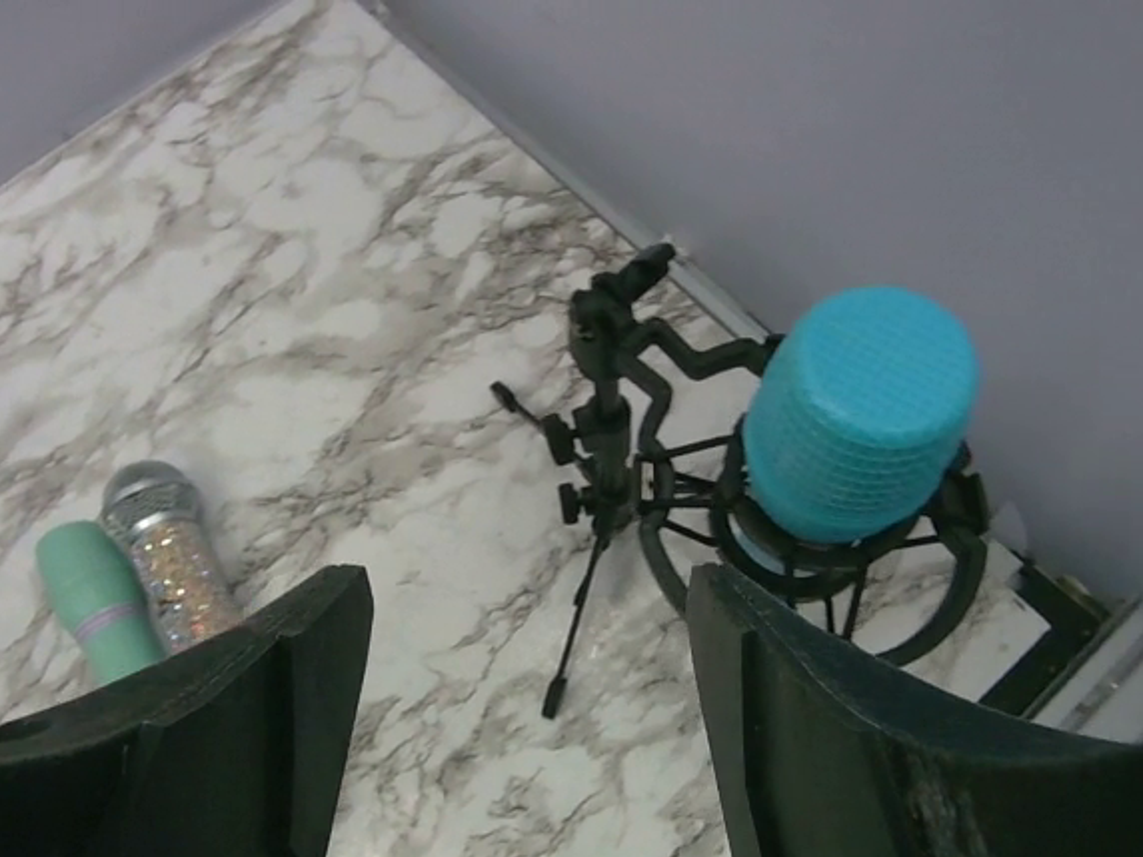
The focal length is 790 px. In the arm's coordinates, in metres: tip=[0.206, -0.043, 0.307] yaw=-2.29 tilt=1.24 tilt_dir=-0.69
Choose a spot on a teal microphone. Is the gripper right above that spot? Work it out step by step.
Teal microphone: pixel (86, 574)
Going straight down, the gripper lands at: (605, 718)
Error right in the picture ~ -0.284 m
Error up in the picture ~ 0.078 m
Picture right, in the arm's axes = (cos(yaw), sin(yaw)) = (cos(-2.29), sin(-2.29)) = (-0.659, -0.752)
Picture up, in the arm's axes = (-sin(yaw), cos(yaw)) = (0.752, -0.659)
Move = error right * picture right + error up * picture up = -0.284 * (-0.659, -0.752) + 0.078 * (0.752, -0.659) = (0.246, 0.162) m
Goal = tip + move = (0.206, -0.043) + (0.246, 0.162) = (0.452, 0.119) m
Length of the move = sqrt(0.246**2 + 0.162**2) = 0.295 m
Lined up (within 0.02 m)? 0.295 >= 0.02, so no
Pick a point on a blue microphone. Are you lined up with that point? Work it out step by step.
Blue microphone: pixel (856, 424)
Going straight down, the gripper lands at: (605, 718)
Error right in the picture ~ 0.064 m
Error up in the picture ~ 0.030 m
Picture right, in the arm's axes = (cos(yaw), sin(yaw)) = (cos(-2.29), sin(-2.29)) = (-0.659, -0.752)
Picture up, in the arm's axes = (-sin(yaw), cos(yaw)) = (0.752, -0.659)
Move = error right * picture right + error up * picture up = 0.064 * (-0.659, -0.752) + 0.030 * (0.752, -0.659) = (-0.020, -0.068) m
Goal = tip + move = (0.206, -0.043) + (-0.020, -0.068) = (0.186, -0.111) m
Length of the move = sqrt((-0.020)**2 + (-0.068)**2) = 0.071 m
Lined up (within 0.02 m)? 0.071 >= 0.02, so no
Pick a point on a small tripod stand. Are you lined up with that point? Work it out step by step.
Small tripod stand: pixel (606, 334)
Going straight down, the gripper lands at: (605, 718)
Error right in the picture ~ 0.015 m
Error up in the picture ~ 0.093 m
Picture right, in the arm's axes = (cos(yaw), sin(yaw)) = (cos(-2.29), sin(-2.29)) = (-0.659, -0.752)
Picture up, in the arm's axes = (-sin(yaw), cos(yaw)) = (0.752, -0.659)
Move = error right * picture right + error up * picture up = 0.015 * (-0.659, -0.752) + 0.093 * (0.752, -0.659) = (0.060, -0.073) m
Goal = tip + move = (0.206, -0.043) + (0.060, -0.073) = (0.266, -0.116) m
Length of the move = sqrt(0.060**2 + (-0.073)**2) = 0.094 m
Lined up (within 0.02 m)? 0.094 >= 0.02, so no
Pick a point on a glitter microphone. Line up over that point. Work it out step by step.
Glitter microphone: pixel (148, 498)
Going straight down, the gripper lands at: (605, 718)
Error right in the picture ~ -0.251 m
Error up in the picture ~ 0.119 m
Picture right, in the arm's axes = (cos(yaw), sin(yaw)) = (cos(-2.29), sin(-2.29)) = (-0.659, -0.752)
Picture up, in the arm's axes = (-sin(yaw), cos(yaw)) = (0.752, -0.659)
Move = error right * picture right + error up * picture up = -0.251 * (-0.659, -0.752) + 0.119 * (0.752, -0.659) = (0.255, 0.110) m
Goal = tip + move = (0.206, -0.043) + (0.255, 0.110) = (0.461, 0.067) m
Length of the move = sqrt(0.255**2 + 0.110**2) = 0.278 m
Lined up before moving (within 0.02 m)? 0.278 >= 0.02, so no
